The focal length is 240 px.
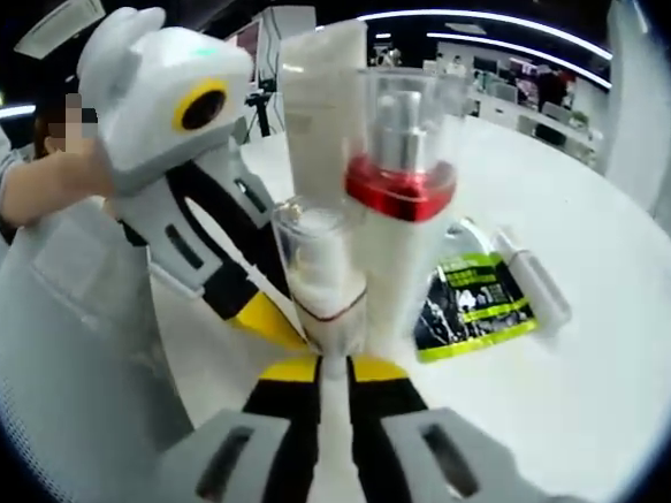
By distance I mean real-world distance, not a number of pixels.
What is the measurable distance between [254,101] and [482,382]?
2.692 feet

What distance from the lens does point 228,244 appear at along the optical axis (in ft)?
0.862

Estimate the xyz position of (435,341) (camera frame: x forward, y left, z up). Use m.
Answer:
(0.158, -0.073, -0.066)

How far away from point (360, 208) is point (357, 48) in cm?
6.2

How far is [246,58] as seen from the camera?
77mm

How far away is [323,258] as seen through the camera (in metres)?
0.082

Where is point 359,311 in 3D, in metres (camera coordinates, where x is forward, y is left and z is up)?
(0.110, -0.011, -0.028)

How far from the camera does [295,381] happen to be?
7.9cm

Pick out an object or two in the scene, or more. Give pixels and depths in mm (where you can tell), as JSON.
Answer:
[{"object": "white table", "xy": [570, 410]}, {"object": "small white tube", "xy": [535, 277], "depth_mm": 158}, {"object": "red band", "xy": [403, 191]}, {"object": "green sachet", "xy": [472, 300], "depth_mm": 177}]

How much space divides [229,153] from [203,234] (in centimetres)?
5.4

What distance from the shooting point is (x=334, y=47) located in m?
0.069

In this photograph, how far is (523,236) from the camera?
0.234 m

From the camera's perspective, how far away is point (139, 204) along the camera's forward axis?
86 mm

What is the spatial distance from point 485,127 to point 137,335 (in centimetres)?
103.0

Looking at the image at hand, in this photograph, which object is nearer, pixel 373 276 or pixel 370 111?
pixel 370 111

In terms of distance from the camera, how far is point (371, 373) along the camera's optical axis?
0.298 feet

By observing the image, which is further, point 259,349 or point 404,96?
point 259,349

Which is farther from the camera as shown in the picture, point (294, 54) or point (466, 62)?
point (466, 62)
